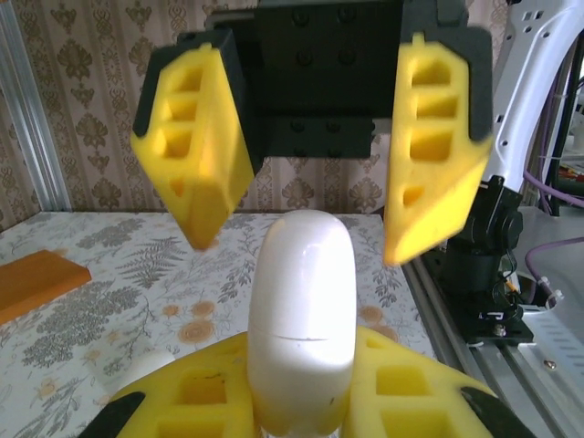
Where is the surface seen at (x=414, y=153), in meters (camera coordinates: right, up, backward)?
(0.033, 0.018, -0.099)

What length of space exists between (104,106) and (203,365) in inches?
30.46

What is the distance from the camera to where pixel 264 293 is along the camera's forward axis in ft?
0.215

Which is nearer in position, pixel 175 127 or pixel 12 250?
pixel 175 127

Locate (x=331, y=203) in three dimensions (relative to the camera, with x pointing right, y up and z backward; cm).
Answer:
(7.7, 3.5, -75.2)

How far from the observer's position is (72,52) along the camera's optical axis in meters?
0.668

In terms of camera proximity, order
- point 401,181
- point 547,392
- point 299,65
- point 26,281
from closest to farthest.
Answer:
point 401,181
point 299,65
point 547,392
point 26,281

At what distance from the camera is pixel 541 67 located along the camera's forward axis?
1.154ft

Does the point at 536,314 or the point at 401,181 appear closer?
the point at 401,181

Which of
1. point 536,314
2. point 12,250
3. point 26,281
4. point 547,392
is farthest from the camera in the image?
point 12,250

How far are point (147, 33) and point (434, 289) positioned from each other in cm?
65.3

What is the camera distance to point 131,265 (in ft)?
1.757

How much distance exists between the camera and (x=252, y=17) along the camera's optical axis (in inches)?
5.37

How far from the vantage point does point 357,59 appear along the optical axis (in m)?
0.132

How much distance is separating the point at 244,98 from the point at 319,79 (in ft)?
0.101

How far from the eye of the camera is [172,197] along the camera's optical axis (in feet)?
0.332

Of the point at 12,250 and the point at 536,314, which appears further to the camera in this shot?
the point at 12,250

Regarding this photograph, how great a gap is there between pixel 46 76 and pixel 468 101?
32.94 inches

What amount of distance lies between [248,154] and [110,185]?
2.413ft

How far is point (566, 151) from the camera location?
65.1 centimetres

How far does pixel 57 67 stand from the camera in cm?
68.1

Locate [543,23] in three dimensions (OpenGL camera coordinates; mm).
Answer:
(244, 193, -345)

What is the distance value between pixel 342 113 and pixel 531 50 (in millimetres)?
321
